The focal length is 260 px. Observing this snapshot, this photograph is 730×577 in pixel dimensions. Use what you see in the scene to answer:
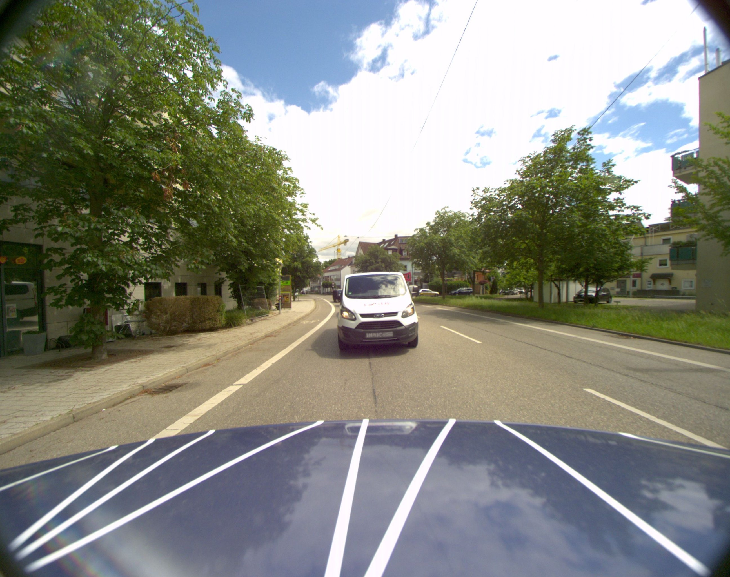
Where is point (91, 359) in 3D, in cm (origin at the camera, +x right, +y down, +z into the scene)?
(-663, 164, 618)

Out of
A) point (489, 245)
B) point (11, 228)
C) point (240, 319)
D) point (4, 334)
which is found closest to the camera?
point (11, 228)

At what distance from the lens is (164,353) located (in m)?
7.58

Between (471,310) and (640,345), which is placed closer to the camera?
(640,345)

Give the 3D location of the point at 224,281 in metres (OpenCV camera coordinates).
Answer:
(-7.32, -0.48, 13.20)

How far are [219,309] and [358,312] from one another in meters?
7.30

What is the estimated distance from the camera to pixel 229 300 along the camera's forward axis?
16295 mm

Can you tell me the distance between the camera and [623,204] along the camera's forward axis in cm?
1109

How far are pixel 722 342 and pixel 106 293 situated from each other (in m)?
14.9

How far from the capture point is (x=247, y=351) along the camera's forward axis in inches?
307

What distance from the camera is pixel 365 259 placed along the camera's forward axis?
4458 cm

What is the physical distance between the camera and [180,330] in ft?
30.5

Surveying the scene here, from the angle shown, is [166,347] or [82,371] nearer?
[82,371]

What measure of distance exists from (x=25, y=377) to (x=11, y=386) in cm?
61

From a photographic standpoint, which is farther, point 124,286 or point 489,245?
point 489,245

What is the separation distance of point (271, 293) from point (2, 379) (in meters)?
13.8

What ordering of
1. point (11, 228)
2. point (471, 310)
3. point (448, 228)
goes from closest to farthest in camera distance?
point (11, 228), point (471, 310), point (448, 228)

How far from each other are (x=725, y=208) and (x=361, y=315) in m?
15.9

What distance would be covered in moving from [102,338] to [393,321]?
6819 millimetres

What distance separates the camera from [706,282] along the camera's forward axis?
1309 cm

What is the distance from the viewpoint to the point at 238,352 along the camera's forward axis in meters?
7.46

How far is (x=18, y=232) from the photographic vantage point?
655 centimetres

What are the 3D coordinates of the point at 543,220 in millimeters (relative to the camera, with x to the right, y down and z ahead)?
(8744, -3520, 12680)
